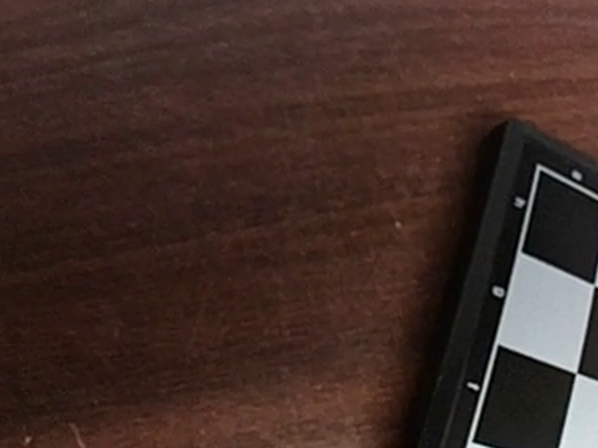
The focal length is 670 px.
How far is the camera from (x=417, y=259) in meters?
0.217

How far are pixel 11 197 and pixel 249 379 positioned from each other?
0.088 metres

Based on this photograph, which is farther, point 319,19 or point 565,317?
point 319,19

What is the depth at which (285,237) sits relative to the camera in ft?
0.682

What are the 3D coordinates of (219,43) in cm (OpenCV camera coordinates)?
(-2.7, -5.9, 21.7)

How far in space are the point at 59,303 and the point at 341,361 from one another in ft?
0.281

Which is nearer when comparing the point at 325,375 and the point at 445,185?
the point at 325,375

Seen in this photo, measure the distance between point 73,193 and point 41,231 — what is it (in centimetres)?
1.5

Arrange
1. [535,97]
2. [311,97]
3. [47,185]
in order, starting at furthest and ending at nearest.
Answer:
[535,97] > [311,97] > [47,185]

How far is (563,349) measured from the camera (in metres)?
0.204

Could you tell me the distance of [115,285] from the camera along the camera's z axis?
0.192 meters

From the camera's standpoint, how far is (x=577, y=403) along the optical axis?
0.659 ft

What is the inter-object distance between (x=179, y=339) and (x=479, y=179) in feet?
0.381

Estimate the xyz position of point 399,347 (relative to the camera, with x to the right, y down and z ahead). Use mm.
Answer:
(31, 39, 209)

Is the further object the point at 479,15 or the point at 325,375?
the point at 479,15

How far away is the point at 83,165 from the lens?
19.7cm

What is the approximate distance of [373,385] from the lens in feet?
0.668

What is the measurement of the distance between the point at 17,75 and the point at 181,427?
117mm

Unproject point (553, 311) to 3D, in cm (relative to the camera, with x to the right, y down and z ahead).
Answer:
(8.2, 2.9, 20.6)

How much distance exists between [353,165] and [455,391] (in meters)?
0.079

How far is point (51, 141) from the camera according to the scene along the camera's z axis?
0.196 m

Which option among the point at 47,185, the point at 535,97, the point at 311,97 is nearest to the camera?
the point at 47,185

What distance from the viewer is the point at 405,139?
22.7cm
